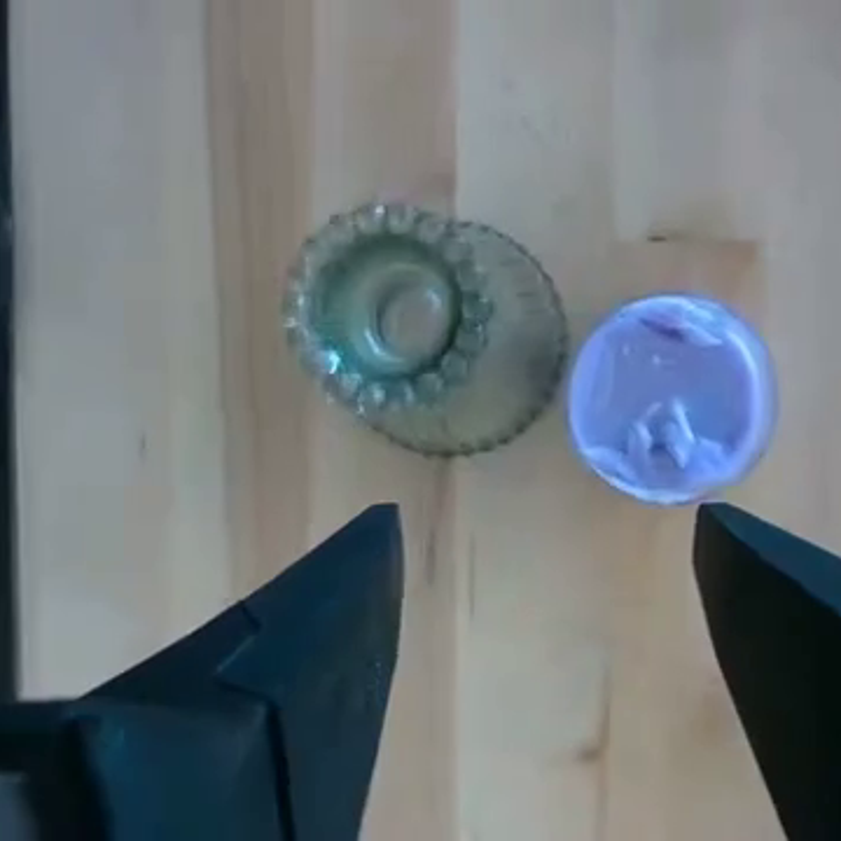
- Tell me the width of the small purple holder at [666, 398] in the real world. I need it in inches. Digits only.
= 2.0
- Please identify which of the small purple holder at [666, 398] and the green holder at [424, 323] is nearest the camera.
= green holder
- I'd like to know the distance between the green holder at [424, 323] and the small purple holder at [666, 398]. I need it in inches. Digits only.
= 3.1
